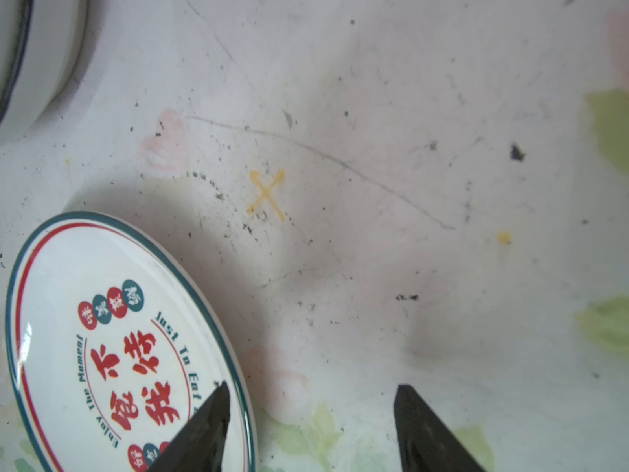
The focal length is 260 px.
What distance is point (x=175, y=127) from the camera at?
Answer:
14.0 centimeters
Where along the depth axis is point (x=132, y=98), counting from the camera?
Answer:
14.9 centimeters
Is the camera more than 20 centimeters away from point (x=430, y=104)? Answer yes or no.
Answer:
No
